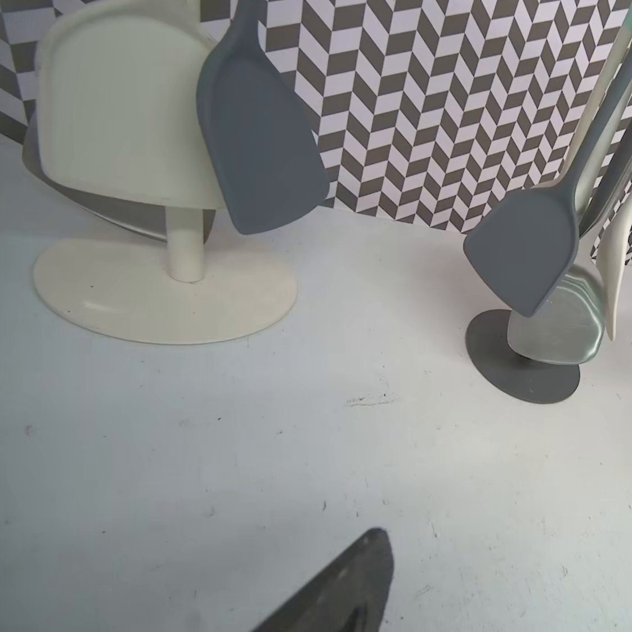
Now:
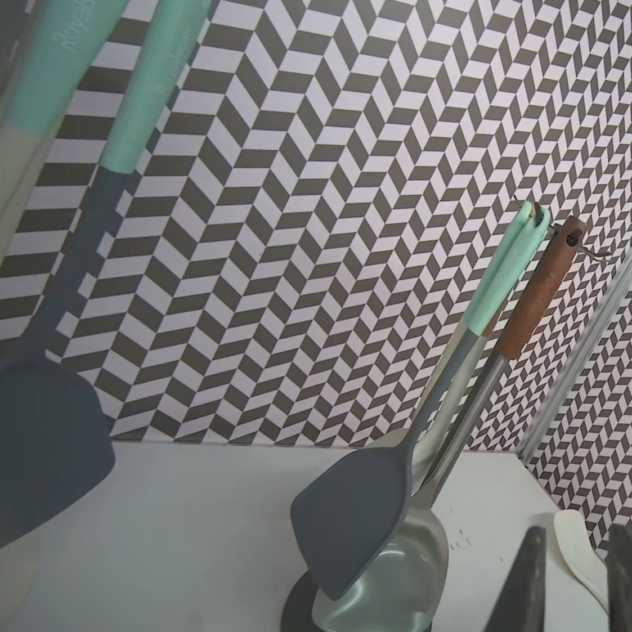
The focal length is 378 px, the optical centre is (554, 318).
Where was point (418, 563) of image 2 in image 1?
[586, 303]
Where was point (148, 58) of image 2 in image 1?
out of view
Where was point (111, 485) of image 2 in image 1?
[321, 235]
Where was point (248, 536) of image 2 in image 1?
[427, 287]
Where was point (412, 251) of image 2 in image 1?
[542, 3]
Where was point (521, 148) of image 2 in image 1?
out of view
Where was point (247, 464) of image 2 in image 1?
[409, 237]
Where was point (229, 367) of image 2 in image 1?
[385, 142]
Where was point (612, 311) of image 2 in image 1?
out of view
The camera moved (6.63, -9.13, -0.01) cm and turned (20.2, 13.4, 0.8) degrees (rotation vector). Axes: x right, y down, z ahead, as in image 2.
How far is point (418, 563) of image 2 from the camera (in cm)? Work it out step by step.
Same point in image 1: (586, 303)
Lens distortion: small, but non-square pixels can throw off triangulation
Depth ≈ 32.5 cm
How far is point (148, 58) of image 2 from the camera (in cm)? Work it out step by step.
Same point in image 1: out of view, so can't triangulate
Depth ≈ 18.7 cm
